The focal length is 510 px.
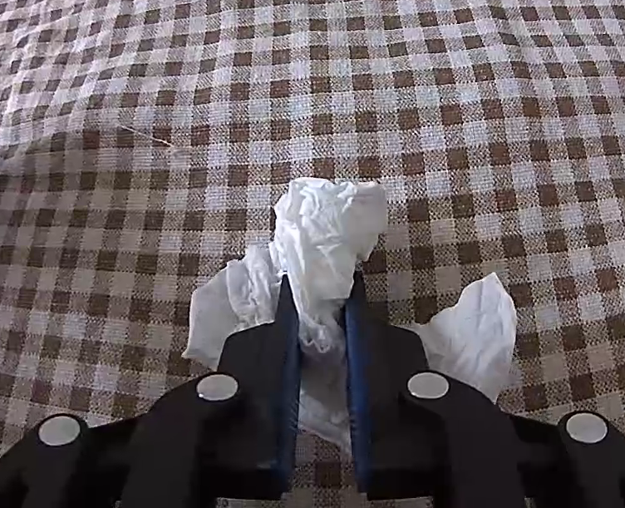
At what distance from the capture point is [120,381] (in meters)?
0.123

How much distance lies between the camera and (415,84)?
146 mm

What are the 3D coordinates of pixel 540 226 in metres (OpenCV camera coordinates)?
(0.061, -0.006, 0.129)

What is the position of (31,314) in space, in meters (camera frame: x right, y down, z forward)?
(-0.080, 0.021, 0.132)

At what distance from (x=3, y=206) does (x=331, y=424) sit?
4.86 inches

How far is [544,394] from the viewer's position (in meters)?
0.113

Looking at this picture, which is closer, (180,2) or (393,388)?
(393,388)

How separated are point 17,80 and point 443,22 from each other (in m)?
0.162

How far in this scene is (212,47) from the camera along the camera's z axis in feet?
0.524

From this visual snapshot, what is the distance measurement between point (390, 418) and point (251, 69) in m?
0.119

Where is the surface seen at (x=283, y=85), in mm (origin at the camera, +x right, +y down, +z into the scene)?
(-9, -52, 151)

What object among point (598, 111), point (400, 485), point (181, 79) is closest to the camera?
point (400, 485)

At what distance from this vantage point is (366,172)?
13.9 cm

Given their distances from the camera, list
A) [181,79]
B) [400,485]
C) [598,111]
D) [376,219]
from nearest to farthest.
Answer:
[400,485] < [376,219] < [598,111] < [181,79]

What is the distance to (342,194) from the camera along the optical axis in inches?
4.54

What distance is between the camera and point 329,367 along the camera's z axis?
108mm

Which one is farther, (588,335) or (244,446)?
(588,335)

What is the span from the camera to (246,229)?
0.137m

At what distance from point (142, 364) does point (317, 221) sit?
59 mm

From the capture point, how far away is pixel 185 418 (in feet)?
0.242

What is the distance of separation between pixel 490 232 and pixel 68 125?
13.8cm

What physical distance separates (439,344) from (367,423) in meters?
0.035

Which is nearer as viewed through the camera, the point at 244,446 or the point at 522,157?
the point at 244,446
